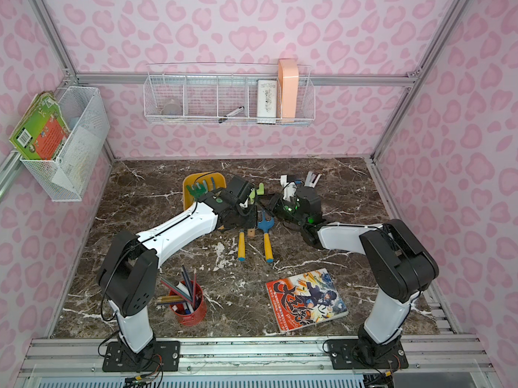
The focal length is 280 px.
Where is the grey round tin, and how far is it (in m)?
(170, 108), 0.987 m
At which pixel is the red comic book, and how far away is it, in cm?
(304, 299), 82.8 cm
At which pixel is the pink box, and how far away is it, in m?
(288, 68), 0.838 m
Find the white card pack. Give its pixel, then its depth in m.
(266, 90), 0.938 m
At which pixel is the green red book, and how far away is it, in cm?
(39, 133), 72.5 cm
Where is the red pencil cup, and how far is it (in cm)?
(186, 301), 79.3 cm
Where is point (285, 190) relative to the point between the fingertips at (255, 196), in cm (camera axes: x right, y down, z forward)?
8.7, -2.4, -5.7
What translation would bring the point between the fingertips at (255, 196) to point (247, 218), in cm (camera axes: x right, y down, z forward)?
-3.7, 5.3, -13.9
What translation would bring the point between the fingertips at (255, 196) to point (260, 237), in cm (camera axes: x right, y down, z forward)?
2.2, 14.8, 6.2
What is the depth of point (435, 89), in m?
0.924
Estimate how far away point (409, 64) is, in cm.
95.6
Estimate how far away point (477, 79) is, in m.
0.773
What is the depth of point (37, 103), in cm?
70.6
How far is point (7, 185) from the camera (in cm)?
66.2
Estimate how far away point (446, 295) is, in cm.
88.8
